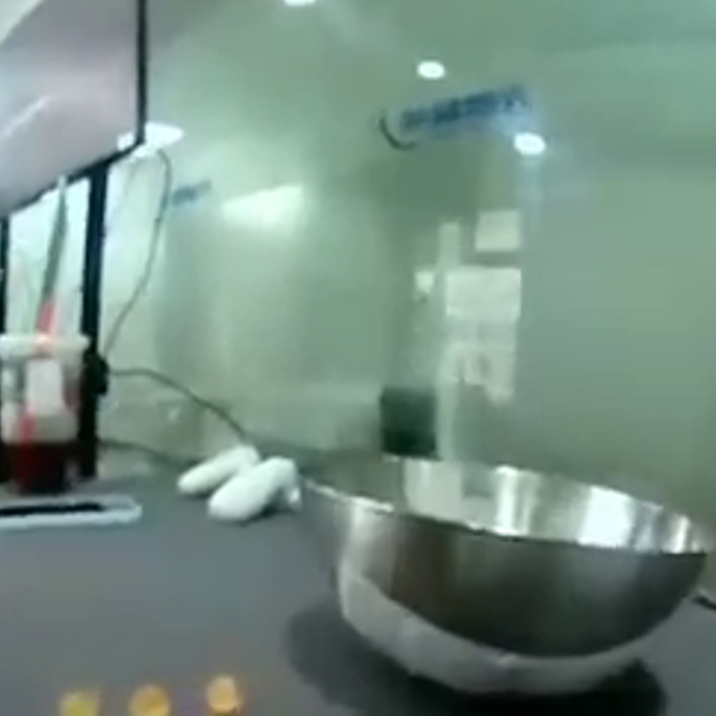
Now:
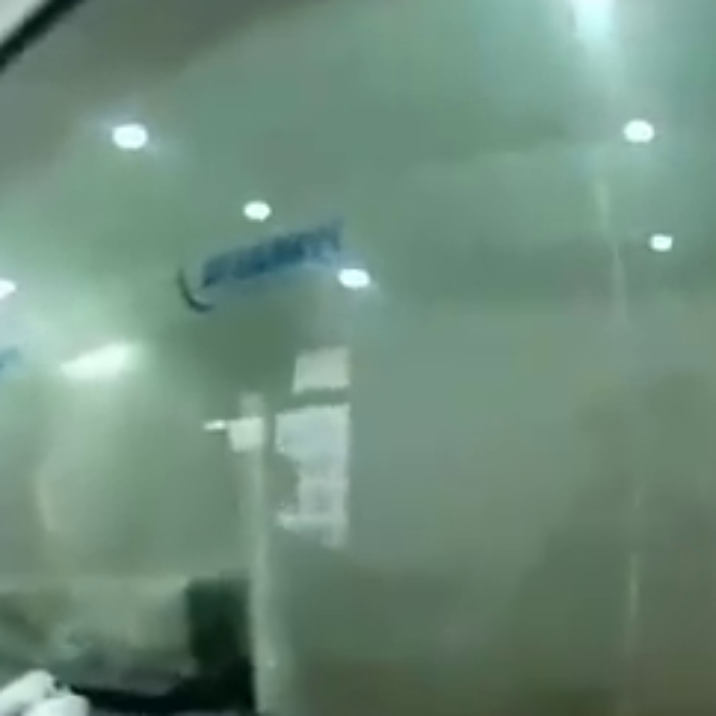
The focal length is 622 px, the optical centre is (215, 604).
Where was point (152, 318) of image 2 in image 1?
[339, 161]
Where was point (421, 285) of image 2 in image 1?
[595, 155]
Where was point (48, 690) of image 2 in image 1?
[255, 461]
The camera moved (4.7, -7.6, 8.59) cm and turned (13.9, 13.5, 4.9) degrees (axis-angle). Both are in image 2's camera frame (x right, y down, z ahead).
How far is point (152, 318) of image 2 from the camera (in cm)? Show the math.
Match in image 1: (339, 161)
Lens distortion: too large to triangulate
Estimated depth: about 79.6 cm
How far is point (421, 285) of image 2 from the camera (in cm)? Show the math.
Match in image 1: (595, 155)
Lens distortion: too large to triangulate
Estimated depth: about 54.5 cm
